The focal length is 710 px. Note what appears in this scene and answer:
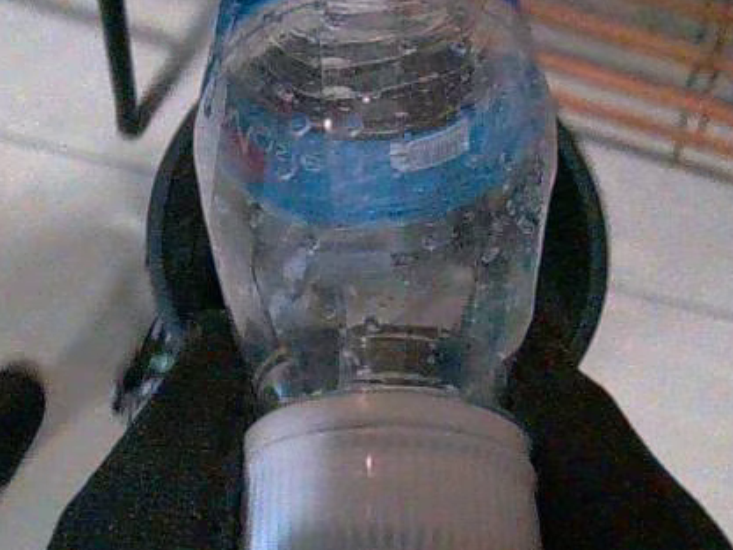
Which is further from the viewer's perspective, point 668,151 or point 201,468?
point 668,151

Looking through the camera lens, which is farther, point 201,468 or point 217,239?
point 217,239

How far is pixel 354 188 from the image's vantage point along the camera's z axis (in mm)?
78

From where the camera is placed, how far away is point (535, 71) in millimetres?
94

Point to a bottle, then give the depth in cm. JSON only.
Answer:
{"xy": [373, 137], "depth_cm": 8.1}

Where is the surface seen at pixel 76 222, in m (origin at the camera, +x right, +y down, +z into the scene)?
(-0.255, -0.046, 0.608)

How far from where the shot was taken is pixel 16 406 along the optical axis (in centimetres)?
56.2

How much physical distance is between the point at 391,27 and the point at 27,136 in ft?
2.034

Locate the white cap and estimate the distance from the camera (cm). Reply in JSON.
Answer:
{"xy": [385, 515], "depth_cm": 5.9}

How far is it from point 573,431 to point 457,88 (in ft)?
0.136

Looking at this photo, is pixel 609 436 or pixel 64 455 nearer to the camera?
pixel 609 436

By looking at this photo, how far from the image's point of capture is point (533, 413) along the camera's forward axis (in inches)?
2.90

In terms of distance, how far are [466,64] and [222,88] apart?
0.102 ft

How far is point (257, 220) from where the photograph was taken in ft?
0.269

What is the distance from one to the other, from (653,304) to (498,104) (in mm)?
625

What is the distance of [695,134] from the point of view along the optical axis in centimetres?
67.1

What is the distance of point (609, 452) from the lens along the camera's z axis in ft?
0.218

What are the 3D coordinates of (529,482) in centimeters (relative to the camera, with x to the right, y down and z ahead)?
(1.5, 1.9, 6.7)

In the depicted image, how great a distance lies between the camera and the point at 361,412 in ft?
0.206
